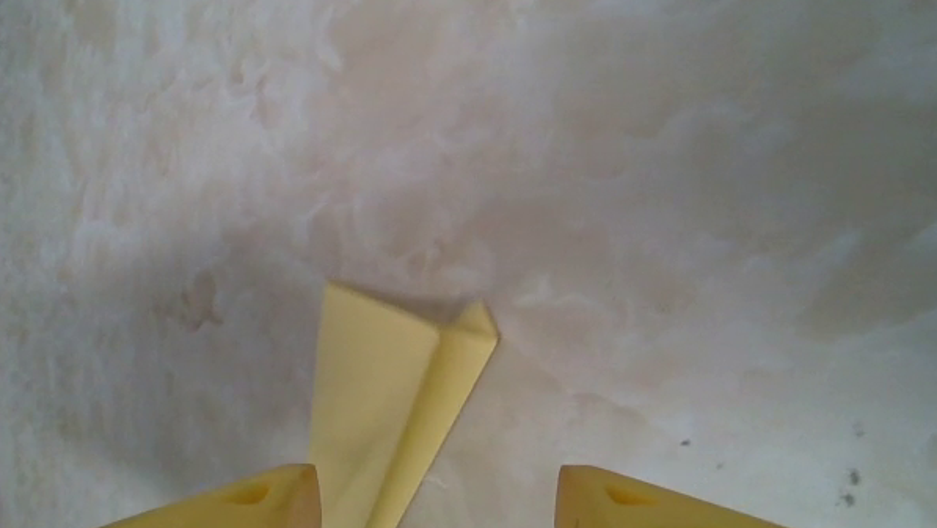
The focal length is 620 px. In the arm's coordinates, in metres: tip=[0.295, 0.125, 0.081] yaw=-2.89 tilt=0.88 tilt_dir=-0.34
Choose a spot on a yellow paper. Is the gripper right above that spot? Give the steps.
Yellow paper: pixel (397, 374)
Where the gripper would land: (653, 411)
Offset right in the picture ≈ -0.087 m
Offset up in the picture ≈ -0.002 m
Picture right, in the arm's axes = (cos(yaw), sin(yaw)) = (cos(-2.89), sin(-2.89)) = (-0.969, -0.249)
Picture up, in the arm's axes = (-sin(yaw), cos(yaw)) = (0.249, -0.969)
Move = offset right × picture right + offset up × picture up = -0.087 × (-0.969, -0.249) + (-0.002) × (0.249, -0.969) = (0.084, 0.024) m
Target = tip + move = (0.295, 0.125) + (0.084, 0.024) = (0.379, 0.149) m
Length of the move = √(0.084² + 0.024²) = 0.087 m
Lined up (within 0.02 m)? 0.087 ≥ 0.02, so no
